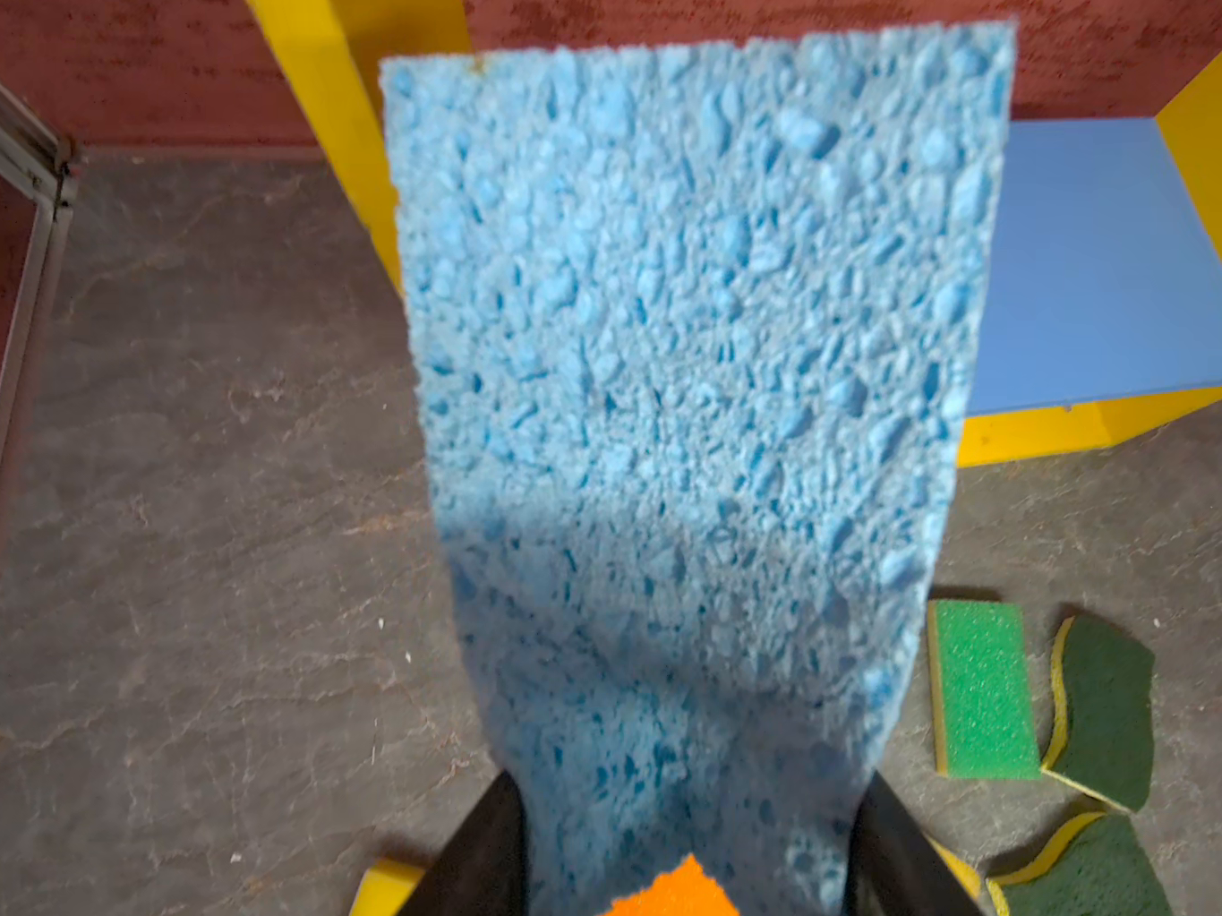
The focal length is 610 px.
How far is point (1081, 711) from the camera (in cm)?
43.9
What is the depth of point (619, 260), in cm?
6.7
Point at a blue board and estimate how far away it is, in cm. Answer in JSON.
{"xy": [1113, 309], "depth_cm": 39.9}
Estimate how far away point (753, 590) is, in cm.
7.6
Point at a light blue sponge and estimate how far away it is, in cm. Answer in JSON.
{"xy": [695, 230], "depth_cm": 6.5}
